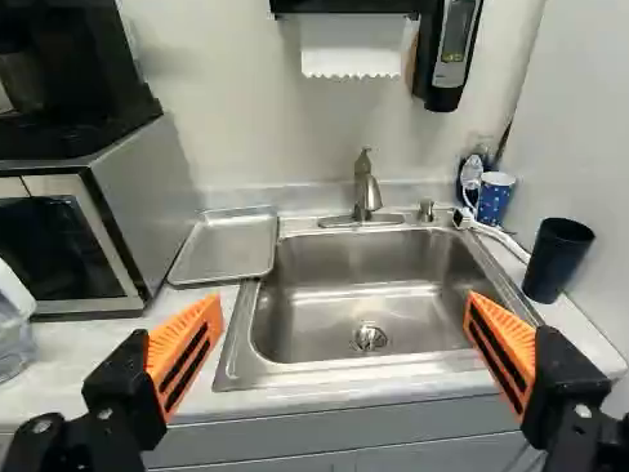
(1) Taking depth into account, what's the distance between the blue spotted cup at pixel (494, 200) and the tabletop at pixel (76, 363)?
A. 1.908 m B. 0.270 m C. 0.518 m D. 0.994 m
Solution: D.
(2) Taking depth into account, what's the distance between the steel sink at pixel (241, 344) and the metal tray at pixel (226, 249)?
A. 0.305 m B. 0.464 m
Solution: A.
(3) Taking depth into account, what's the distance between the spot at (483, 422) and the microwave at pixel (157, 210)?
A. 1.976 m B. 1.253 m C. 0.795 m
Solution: C.
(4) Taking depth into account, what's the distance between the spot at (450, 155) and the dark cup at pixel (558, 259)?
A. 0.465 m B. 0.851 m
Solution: A.
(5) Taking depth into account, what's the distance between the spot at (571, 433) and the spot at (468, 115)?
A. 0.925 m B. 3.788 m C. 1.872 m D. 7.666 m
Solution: A.
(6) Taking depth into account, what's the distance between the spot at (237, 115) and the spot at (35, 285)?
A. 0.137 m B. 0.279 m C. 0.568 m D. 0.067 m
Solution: C.
